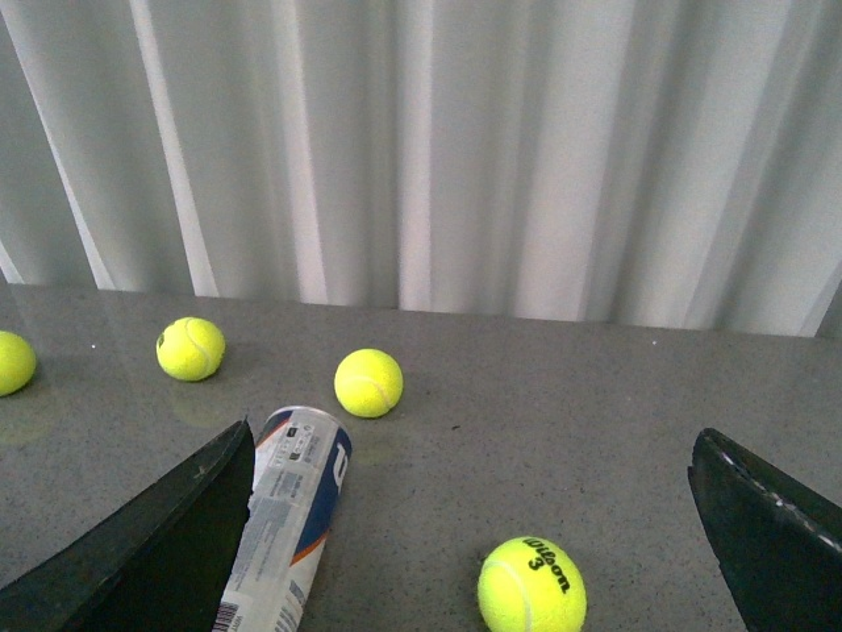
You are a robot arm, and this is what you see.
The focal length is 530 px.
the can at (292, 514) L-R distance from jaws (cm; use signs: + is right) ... -9.1
